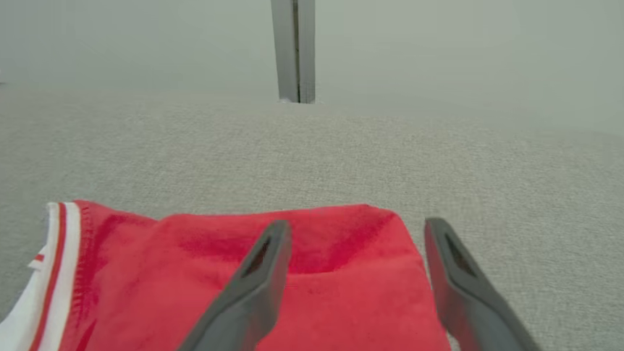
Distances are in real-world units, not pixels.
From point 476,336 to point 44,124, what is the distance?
441 millimetres

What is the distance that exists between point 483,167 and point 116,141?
1.110ft

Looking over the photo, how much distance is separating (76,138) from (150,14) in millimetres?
461

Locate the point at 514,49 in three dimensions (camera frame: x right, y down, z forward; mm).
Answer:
(359, -224, 618)

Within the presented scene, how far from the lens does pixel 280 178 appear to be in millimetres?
295

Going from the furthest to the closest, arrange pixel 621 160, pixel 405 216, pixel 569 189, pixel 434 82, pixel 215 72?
pixel 215 72 → pixel 434 82 → pixel 621 160 → pixel 569 189 → pixel 405 216

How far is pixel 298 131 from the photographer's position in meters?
0.367

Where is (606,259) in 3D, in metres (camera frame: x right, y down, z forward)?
(0.207, 0.059, 0.228)

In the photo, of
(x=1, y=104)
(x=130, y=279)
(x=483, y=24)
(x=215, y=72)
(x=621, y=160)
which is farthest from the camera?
(x=215, y=72)

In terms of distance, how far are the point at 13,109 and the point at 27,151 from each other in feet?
0.391

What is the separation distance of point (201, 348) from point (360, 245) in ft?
0.473

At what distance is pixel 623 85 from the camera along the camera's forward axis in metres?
0.609

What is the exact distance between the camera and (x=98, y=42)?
0.770 metres

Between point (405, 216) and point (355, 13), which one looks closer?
point (405, 216)

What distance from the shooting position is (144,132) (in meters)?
0.358

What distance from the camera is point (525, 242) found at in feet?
0.789

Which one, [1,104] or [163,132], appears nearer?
[163,132]

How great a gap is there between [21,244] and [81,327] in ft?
0.364

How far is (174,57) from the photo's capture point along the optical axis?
2.484ft

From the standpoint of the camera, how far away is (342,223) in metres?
0.207

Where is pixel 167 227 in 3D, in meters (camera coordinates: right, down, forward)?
(-0.082, 0.030, 0.210)

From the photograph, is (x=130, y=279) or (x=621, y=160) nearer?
(x=130, y=279)

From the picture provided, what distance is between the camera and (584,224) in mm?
256
